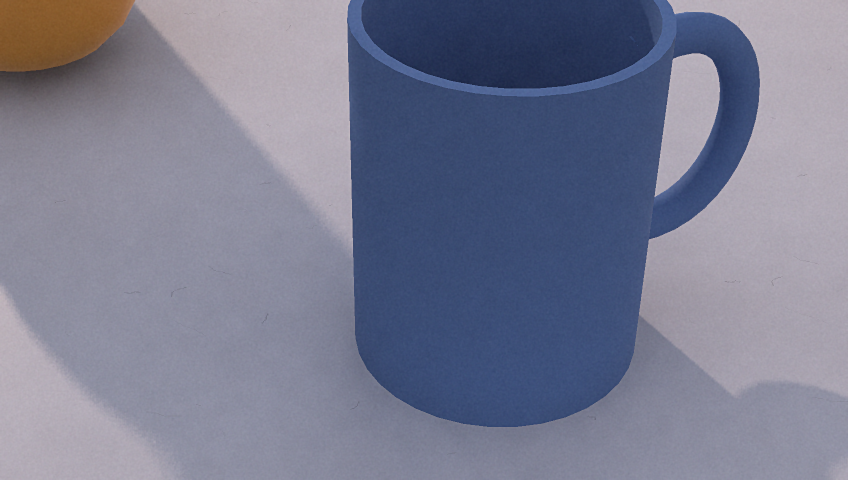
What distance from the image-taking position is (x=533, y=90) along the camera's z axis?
0.893ft

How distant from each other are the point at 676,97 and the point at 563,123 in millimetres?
182

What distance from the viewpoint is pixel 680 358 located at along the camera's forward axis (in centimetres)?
34.4

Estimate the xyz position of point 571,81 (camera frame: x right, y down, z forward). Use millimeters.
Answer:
(37, -39, 341)

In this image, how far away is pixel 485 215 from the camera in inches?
11.34

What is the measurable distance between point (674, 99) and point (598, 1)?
130 mm

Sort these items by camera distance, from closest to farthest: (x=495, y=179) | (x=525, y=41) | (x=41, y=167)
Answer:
(x=495, y=179) < (x=525, y=41) < (x=41, y=167)

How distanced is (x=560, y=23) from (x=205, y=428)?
129mm

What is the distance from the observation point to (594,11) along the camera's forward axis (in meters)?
0.326

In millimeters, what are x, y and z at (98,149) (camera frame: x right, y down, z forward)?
(-99, -28, 419)

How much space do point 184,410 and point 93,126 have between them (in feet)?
0.446

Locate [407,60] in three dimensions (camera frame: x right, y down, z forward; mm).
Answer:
(-4, -43, 333)

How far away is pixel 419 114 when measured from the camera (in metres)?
0.280

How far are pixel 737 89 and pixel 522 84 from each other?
5.3cm

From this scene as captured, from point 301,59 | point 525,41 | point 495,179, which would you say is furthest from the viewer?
point 301,59

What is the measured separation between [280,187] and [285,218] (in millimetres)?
16

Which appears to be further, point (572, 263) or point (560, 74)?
point (560, 74)

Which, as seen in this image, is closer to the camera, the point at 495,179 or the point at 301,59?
the point at 495,179

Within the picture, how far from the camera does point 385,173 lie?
0.296m

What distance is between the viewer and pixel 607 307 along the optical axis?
0.314m

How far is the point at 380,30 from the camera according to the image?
31.8 centimetres

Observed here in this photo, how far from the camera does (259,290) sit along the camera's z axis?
0.364 metres

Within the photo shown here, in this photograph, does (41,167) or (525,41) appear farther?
(41,167)
